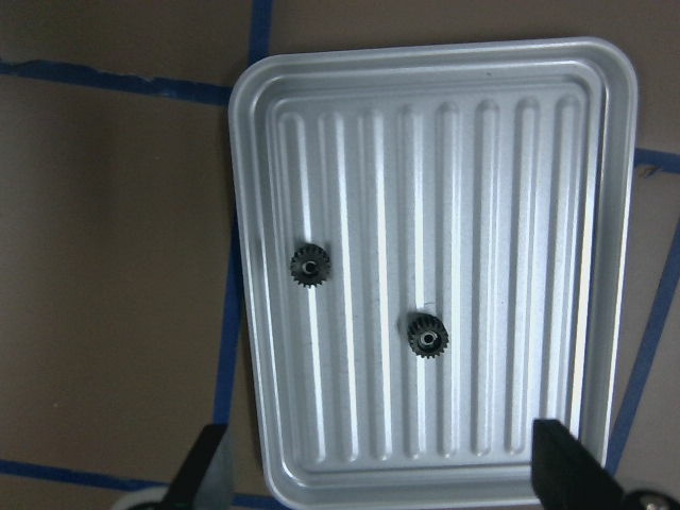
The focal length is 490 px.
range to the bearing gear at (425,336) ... 27.3cm
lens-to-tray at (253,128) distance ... 25.3cm
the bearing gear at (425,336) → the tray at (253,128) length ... 14.4cm
